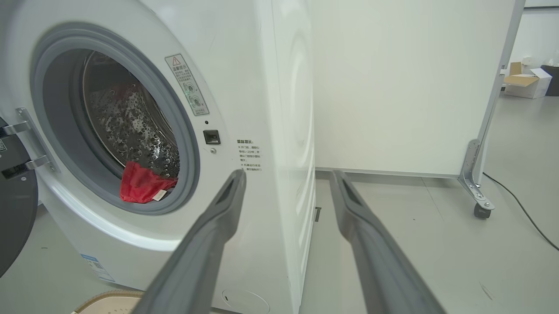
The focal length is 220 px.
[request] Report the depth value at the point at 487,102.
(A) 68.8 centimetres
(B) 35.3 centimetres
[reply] (A) 68.8 centimetres
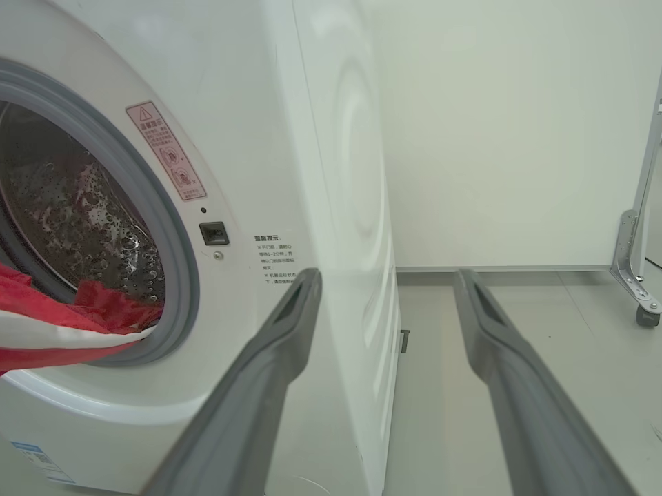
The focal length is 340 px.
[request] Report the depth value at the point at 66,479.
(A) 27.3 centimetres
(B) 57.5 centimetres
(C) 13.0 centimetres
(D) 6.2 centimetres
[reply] (B) 57.5 centimetres
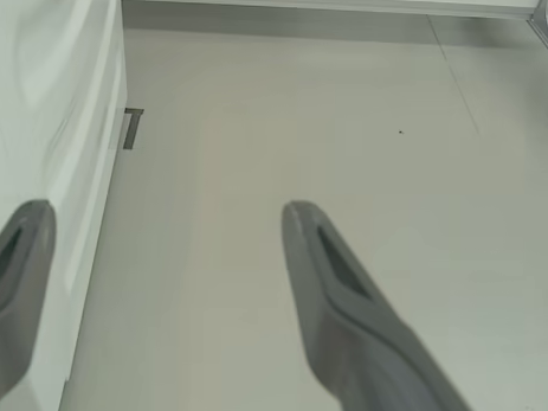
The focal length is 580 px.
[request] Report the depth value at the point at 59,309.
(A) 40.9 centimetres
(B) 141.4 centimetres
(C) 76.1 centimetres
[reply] (A) 40.9 centimetres
